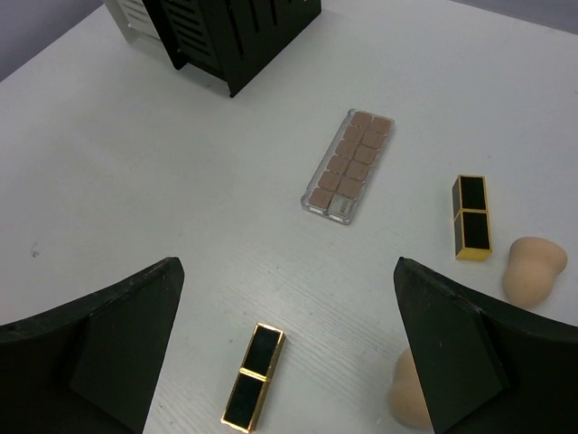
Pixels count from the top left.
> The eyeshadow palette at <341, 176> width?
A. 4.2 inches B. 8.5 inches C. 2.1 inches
C
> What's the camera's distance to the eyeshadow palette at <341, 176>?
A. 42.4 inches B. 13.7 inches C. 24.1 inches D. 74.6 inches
B
